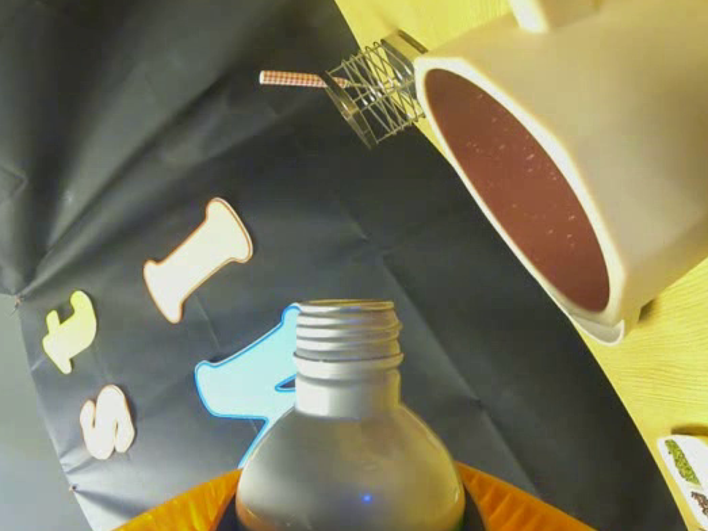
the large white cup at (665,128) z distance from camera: 5.2 cm
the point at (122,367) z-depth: 86.2 cm
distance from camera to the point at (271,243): 76.2 cm
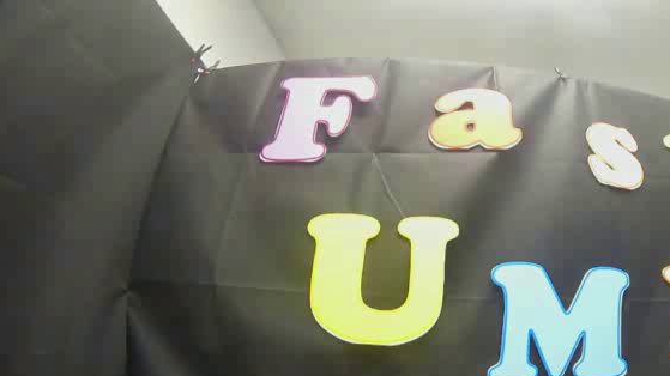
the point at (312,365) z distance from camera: 68.0 cm
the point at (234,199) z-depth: 90.2 cm
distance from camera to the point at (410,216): 80.9 cm
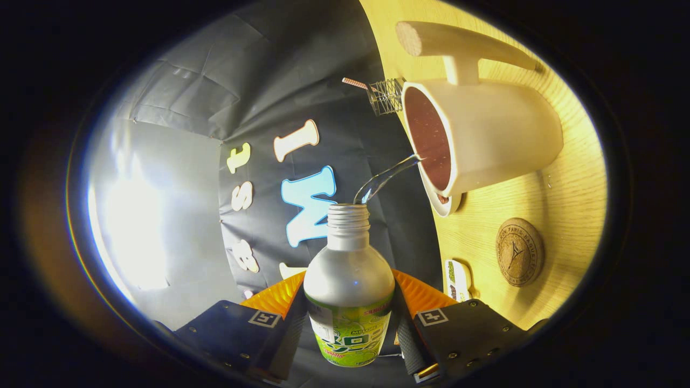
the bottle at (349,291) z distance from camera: 8.9 cm
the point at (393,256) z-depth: 57.8 cm
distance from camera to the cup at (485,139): 4.9 cm
